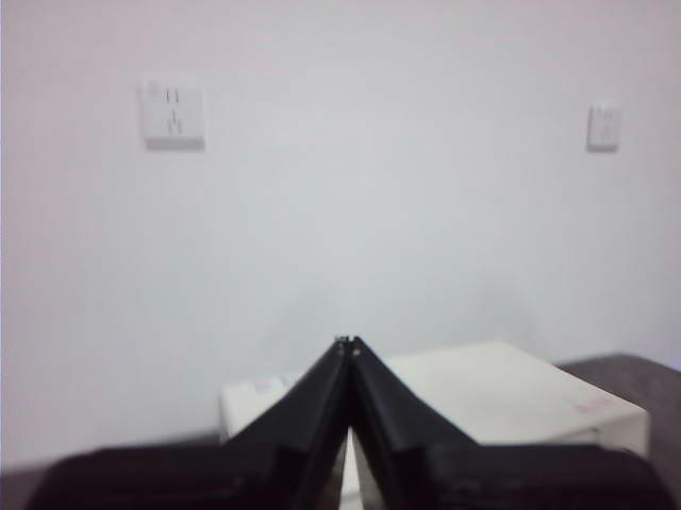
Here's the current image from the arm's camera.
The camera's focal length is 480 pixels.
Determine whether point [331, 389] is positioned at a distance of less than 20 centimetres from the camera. Yep.
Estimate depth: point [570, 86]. ~93.8 centimetres.
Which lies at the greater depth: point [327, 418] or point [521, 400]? Point [521, 400].
